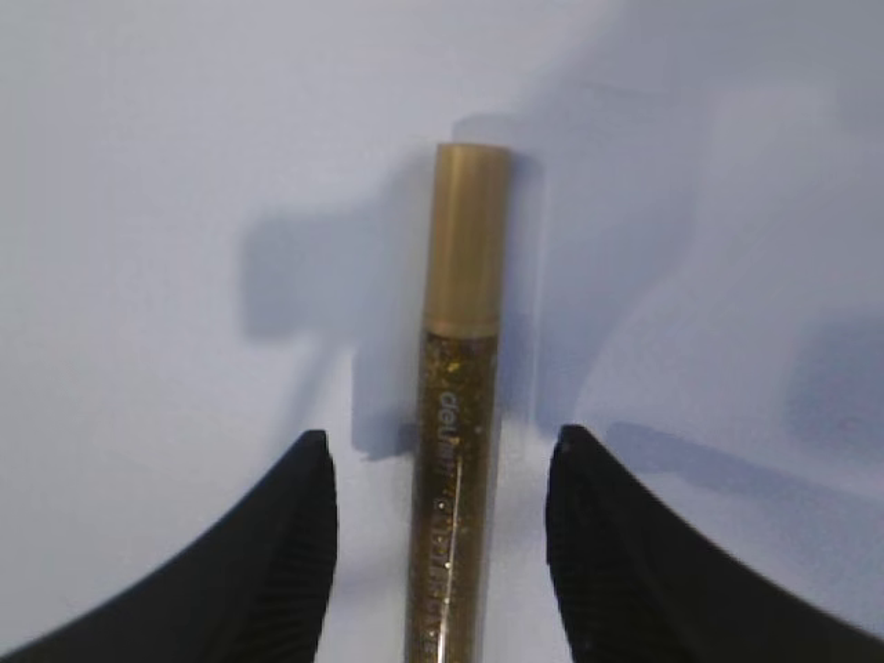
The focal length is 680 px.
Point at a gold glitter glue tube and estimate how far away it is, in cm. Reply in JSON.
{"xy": [464, 275], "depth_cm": 11.5}
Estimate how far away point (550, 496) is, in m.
0.12
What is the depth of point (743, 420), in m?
0.13
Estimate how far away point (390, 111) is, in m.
0.12
